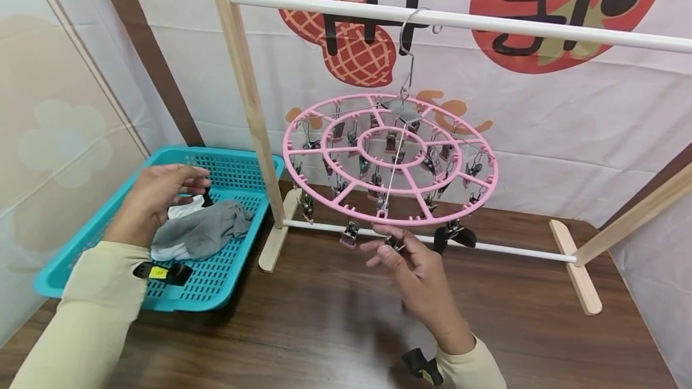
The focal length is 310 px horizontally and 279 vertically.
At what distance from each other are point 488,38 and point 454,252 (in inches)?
17.55

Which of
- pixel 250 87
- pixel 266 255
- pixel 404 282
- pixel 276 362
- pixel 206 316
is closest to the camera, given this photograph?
pixel 404 282

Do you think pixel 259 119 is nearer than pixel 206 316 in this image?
Yes

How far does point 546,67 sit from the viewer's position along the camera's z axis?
1.499 feet

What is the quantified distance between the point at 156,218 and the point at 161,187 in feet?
0.142

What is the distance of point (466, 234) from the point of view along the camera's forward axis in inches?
16.54

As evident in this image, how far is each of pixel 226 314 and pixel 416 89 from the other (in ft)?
1.717

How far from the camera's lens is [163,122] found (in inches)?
26.07

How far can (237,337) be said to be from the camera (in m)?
0.500

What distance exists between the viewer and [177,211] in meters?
0.620

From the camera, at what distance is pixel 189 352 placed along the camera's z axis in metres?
0.485

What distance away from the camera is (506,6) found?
0.404 metres

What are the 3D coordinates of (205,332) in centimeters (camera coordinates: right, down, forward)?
(-21.7, 23.8, 50.8)

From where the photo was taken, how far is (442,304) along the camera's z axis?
0.327m

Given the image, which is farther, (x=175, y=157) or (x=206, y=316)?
(x=175, y=157)

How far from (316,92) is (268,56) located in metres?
0.097

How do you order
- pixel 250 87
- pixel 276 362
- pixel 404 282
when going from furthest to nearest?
pixel 276 362 > pixel 250 87 > pixel 404 282

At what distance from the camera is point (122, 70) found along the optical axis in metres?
0.566

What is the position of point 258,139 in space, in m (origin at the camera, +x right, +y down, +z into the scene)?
(-0.123, -0.087, 0.444)

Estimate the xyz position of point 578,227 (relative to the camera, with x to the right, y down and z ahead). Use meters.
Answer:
(0.519, 0.082, 0.669)

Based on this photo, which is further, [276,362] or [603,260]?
[603,260]

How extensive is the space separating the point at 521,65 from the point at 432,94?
14.1 cm

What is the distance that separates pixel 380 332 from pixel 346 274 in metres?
0.121
